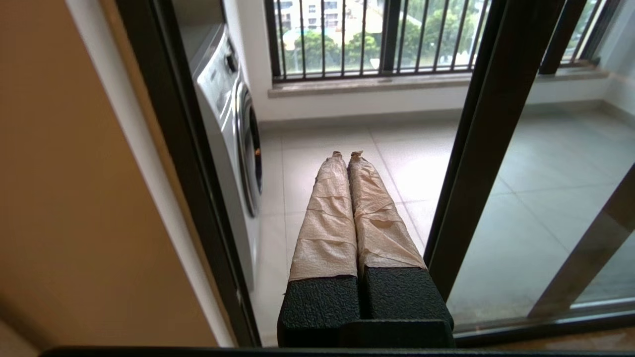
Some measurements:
camera-to-spot at pixel x=182, y=270 distance	413 mm
camera range to the spot at pixel x=283, y=103	2089 mm
camera depth of the spot at pixel x=521, y=51	436 mm
the spot at pixel x=19, y=78 depth estimate	250 mm
the spot at pixel x=333, y=96 to the spot at pixel x=521, y=51 straight line	1732 mm
camera range to the spot at pixel x=271, y=316	1183 mm
depth to the spot at pixel x=433, y=135	2047 mm
camera range to the spot at pixel x=333, y=96	2116 mm
